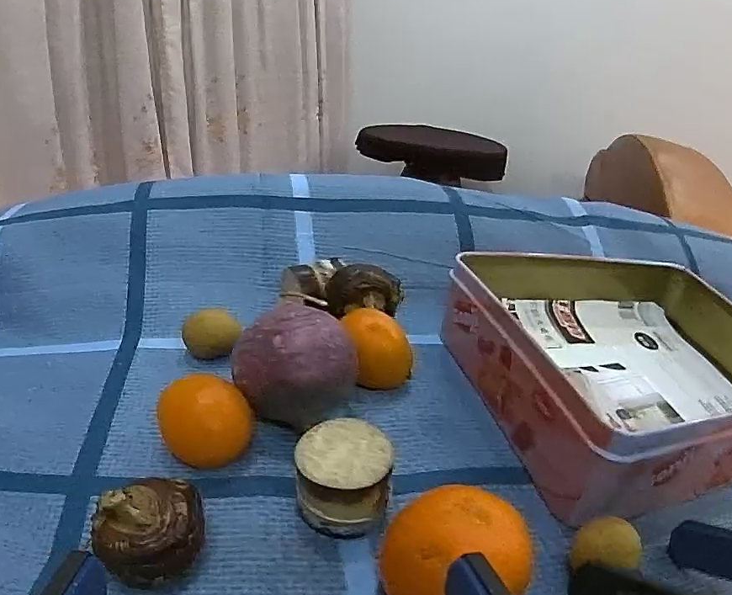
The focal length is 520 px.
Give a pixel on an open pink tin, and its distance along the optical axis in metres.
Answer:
[680, 459], 0.173 metres

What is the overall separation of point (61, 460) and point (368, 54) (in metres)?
2.569

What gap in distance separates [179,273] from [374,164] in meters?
2.443

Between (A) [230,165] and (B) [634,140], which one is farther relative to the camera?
(A) [230,165]

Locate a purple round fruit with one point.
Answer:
(294, 365)

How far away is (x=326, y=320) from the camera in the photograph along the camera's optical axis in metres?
0.203

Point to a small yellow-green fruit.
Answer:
(607, 543)

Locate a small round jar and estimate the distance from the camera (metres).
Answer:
(342, 475), 0.155 metres

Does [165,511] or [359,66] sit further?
[359,66]

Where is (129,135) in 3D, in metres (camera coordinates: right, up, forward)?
(-0.579, 0.447, 1.199)

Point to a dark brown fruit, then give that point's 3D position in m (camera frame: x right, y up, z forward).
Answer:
[146,529], at (-0.066, -0.069, 0.134)

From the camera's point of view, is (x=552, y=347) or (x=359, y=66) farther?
(x=359, y=66)

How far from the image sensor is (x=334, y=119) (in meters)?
2.405

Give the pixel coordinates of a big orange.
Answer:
(452, 547)

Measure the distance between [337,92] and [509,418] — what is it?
2.386 meters

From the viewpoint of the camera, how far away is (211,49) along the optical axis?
148.7 centimetres

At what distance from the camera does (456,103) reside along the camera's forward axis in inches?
94.62

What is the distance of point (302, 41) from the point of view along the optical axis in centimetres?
198.1

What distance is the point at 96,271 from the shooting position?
0.287 meters

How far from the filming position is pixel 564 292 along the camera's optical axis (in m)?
0.318

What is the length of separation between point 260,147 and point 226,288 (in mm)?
1731

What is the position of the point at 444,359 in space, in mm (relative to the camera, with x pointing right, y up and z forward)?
(42, -32, 274)

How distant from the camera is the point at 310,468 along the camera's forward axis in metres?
0.157
